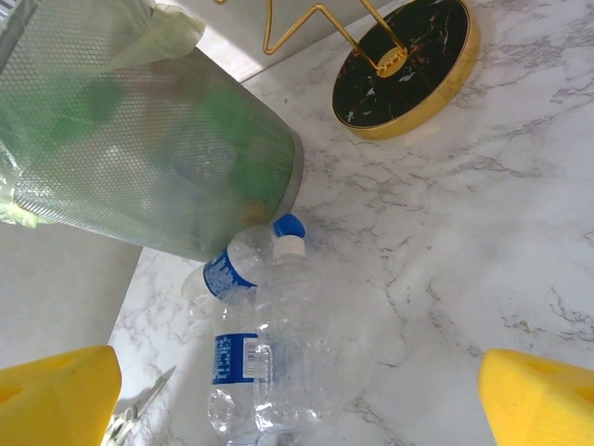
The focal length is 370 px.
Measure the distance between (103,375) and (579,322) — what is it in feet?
0.774

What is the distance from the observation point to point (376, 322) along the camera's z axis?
0.958ft

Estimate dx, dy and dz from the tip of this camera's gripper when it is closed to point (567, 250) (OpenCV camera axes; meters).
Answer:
(0.164, -0.021, 0.126)

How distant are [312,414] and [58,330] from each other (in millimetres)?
579

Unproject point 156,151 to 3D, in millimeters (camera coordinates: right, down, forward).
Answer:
(-121, -64, 314)

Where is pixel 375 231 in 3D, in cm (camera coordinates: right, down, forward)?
(7.0, 0.5, 32.7)

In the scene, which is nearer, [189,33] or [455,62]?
[455,62]

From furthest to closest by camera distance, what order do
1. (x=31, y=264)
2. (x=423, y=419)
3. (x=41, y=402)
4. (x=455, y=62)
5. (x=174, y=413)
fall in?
1. (x=31, y=264)
2. (x=174, y=413)
3. (x=455, y=62)
4. (x=423, y=419)
5. (x=41, y=402)

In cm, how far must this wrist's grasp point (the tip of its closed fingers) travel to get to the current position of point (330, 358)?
23.2

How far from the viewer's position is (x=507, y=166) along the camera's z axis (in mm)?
264

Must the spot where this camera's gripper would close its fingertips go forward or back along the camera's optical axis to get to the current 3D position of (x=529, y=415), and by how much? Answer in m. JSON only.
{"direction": "back", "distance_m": 0.018}

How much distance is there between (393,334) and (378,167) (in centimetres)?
15.8

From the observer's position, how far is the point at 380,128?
1.134 feet

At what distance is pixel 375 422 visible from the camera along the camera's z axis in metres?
0.262

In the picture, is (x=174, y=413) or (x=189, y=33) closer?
(x=189, y=33)

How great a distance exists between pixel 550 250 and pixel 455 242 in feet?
0.200

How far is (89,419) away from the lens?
0.082 metres

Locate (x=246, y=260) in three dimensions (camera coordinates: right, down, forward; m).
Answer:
(-0.051, 0.035, 0.369)

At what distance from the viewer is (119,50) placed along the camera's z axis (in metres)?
0.278

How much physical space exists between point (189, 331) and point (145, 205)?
0.209 meters

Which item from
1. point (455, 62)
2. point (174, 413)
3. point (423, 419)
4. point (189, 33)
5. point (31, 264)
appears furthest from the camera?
point (31, 264)

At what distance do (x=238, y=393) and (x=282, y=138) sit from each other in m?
0.272

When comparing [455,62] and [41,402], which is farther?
[455,62]

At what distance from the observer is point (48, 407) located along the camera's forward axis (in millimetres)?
69

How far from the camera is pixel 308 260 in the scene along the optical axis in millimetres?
373

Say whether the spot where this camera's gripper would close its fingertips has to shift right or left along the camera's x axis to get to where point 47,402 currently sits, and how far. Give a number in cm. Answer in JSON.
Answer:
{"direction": "left", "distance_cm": 4.8}

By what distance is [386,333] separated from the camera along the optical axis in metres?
0.282
